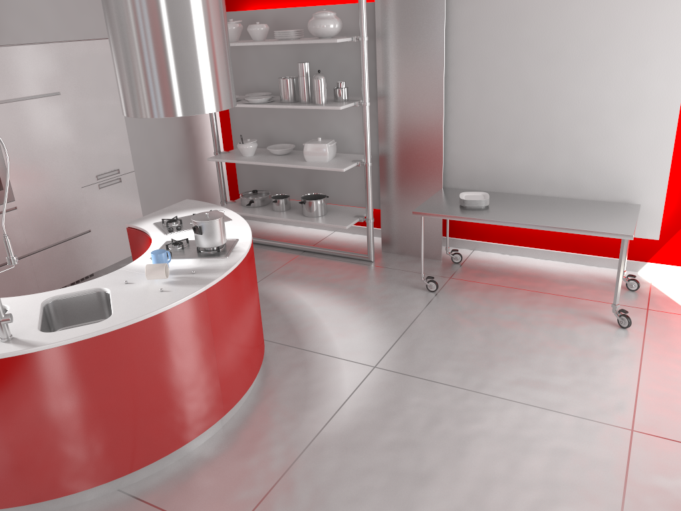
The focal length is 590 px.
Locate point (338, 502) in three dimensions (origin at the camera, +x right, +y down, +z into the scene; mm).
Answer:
(-8, 1152, 2750)

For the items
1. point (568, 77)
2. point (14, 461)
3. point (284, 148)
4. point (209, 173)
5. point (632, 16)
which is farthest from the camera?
point (209, 173)

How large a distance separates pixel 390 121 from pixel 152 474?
3416mm

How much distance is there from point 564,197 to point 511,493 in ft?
8.88

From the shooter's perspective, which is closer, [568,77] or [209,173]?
[568,77]

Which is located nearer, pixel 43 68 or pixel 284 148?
pixel 43 68

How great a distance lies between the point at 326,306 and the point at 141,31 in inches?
95.6

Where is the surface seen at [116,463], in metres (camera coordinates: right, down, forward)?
(-1.07, 0.99, 2.81)

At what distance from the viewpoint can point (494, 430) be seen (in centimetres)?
317

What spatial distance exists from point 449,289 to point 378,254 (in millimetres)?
993

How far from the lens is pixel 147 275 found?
9.77 feet

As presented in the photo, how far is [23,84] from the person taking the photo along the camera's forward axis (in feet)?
14.7

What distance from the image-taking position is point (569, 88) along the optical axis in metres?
4.42

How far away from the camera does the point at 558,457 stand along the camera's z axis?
2.95m

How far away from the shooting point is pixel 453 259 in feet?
17.3

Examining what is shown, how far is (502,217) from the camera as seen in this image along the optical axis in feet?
14.1

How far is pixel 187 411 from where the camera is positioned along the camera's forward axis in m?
3.01

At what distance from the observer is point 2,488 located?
2.65 meters

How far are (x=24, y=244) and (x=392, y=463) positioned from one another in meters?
3.42

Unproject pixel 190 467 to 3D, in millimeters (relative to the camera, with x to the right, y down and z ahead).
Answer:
(-768, 1085, 3021)

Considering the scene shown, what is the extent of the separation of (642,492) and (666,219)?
270 centimetres

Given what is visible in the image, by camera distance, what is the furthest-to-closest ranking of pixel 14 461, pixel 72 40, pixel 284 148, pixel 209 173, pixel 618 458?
pixel 209 173 → pixel 284 148 → pixel 72 40 → pixel 618 458 → pixel 14 461

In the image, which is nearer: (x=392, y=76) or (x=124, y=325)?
(x=124, y=325)
